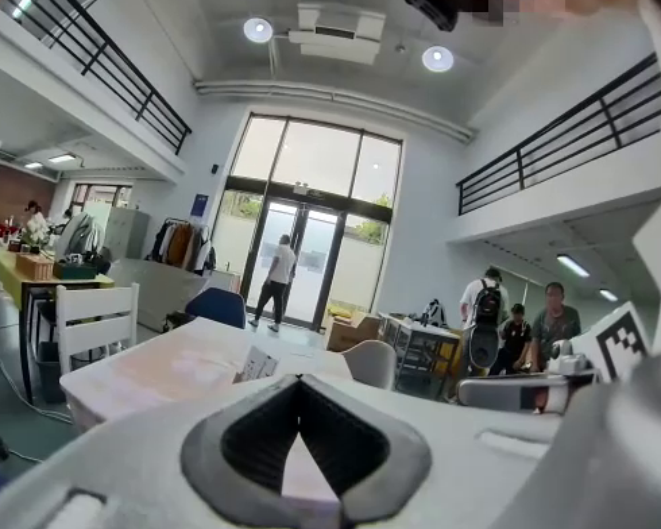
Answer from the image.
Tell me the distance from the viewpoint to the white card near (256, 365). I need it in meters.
It's roughly 0.42 meters from the lens.

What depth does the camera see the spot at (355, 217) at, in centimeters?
That's 413 centimeters.

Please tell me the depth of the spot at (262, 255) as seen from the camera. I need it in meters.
Looks like 3.96 meters.

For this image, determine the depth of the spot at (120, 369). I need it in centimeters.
The camera is 29 centimeters from the spot at (120, 369).

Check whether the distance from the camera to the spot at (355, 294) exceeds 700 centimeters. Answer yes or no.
no

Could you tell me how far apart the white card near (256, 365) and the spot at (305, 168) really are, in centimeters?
437 centimeters or so.

